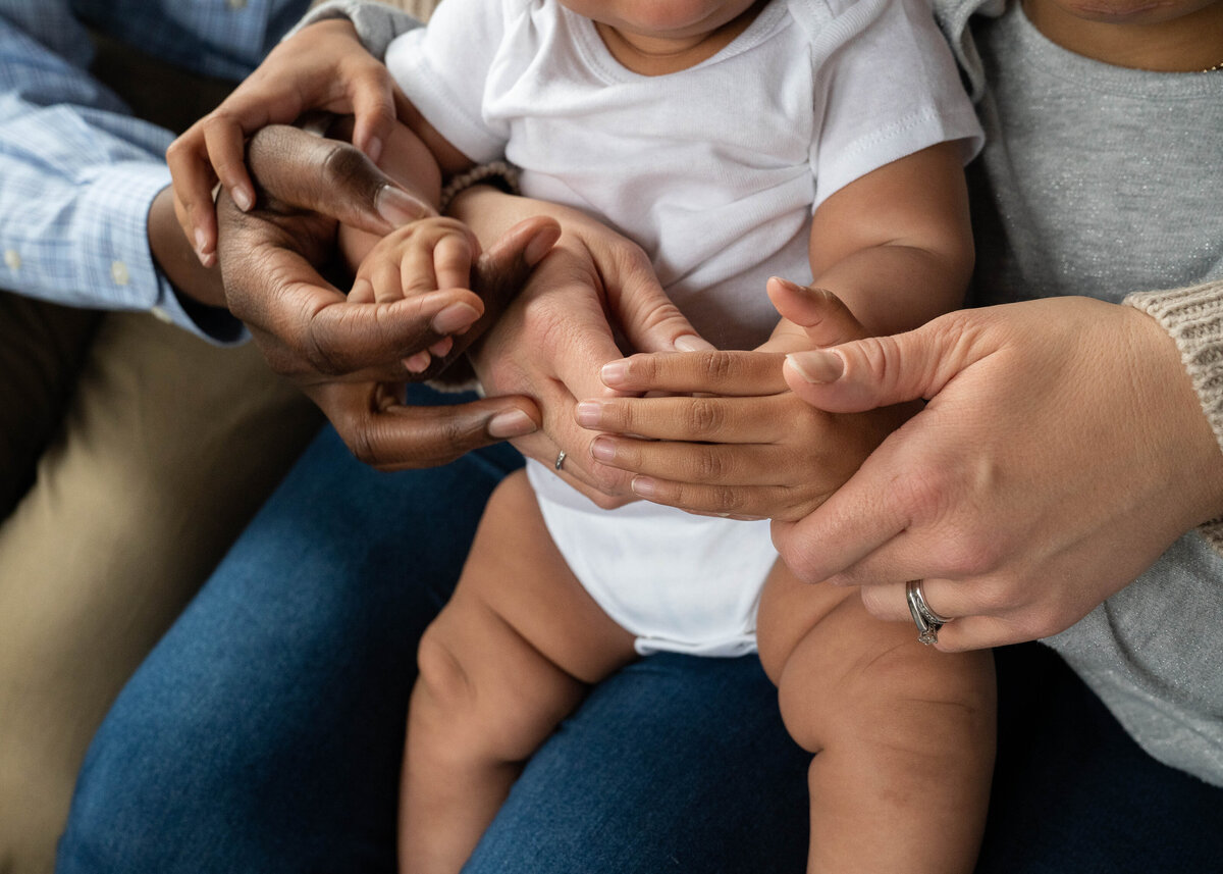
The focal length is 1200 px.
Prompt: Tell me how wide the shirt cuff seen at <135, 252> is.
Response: 6.3 centimetres.

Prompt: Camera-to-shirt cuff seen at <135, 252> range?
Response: 57.3 centimetres.

